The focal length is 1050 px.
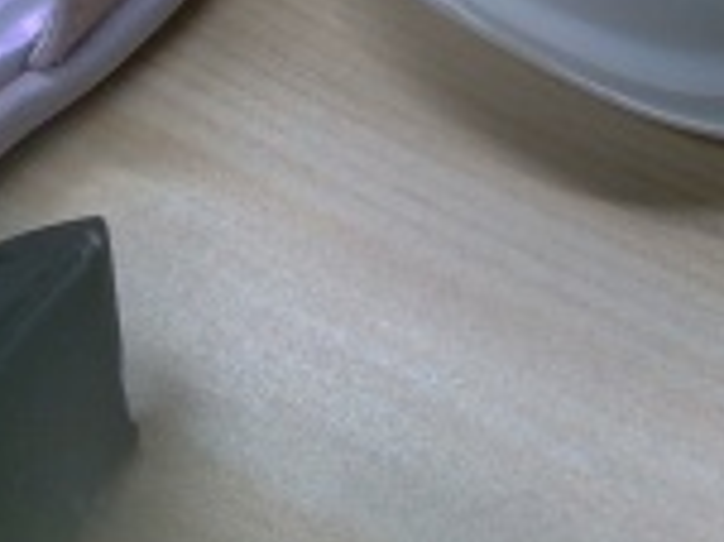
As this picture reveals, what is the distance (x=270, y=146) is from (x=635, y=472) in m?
0.052

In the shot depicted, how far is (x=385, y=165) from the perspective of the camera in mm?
114

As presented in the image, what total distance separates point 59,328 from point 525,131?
57mm

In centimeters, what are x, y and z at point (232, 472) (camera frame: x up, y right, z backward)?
(-1.9, -1.2, -10.1)

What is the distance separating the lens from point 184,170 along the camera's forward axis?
0.116m

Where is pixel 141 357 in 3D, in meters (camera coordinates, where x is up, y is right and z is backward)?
(-0.008, -0.022, -0.107)

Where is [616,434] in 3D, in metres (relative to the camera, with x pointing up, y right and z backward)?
(-0.016, 0.025, -0.100)

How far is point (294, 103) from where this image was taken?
119 mm

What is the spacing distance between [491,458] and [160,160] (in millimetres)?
49

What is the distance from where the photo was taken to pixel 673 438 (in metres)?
0.099

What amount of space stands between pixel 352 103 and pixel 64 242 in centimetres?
4.2

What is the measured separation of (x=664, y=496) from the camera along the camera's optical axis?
9.7 cm

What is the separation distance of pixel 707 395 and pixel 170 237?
5.7 centimetres

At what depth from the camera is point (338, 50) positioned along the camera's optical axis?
4.77 inches

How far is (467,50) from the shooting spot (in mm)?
120

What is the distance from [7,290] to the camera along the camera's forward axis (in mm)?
79

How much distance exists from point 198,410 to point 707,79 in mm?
59

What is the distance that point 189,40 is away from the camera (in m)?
0.124
